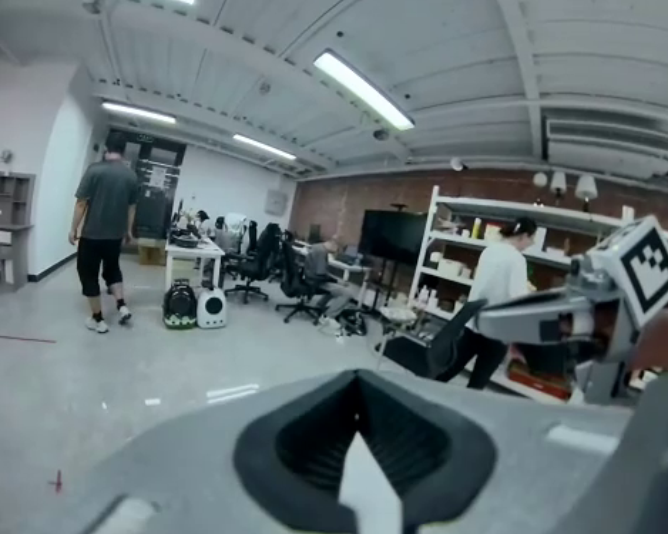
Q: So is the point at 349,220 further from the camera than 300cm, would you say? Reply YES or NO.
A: YES
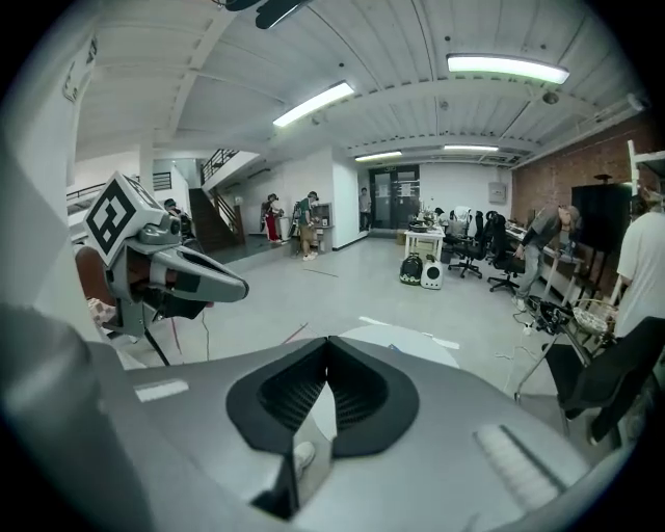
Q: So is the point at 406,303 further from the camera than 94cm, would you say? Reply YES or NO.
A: YES
